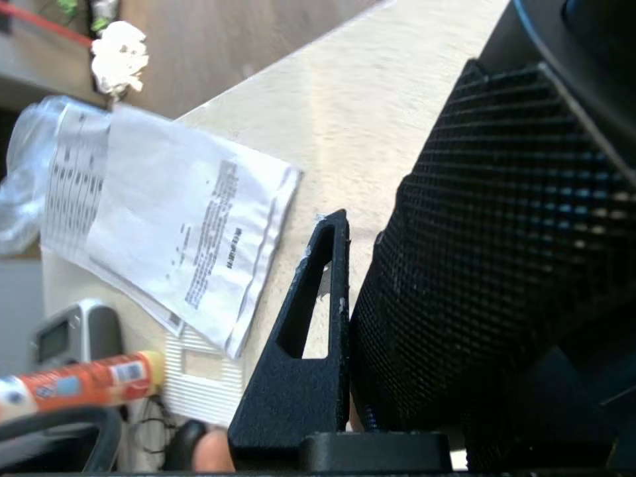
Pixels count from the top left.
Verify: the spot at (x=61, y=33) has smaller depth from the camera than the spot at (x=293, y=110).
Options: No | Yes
No
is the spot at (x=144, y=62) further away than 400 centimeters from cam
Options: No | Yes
No
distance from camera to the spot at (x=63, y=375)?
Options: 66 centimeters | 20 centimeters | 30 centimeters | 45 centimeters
45 centimeters
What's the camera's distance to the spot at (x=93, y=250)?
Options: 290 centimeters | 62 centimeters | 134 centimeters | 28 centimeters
62 centimeters
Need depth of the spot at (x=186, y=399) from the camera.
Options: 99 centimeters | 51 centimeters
51 centimeters
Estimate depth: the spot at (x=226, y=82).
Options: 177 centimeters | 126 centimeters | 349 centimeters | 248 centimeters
177 centimeters
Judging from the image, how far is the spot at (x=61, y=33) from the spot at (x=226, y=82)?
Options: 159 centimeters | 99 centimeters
99 centimeters
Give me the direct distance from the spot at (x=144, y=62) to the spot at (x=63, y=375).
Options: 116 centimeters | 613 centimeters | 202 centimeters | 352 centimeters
202 centimeters
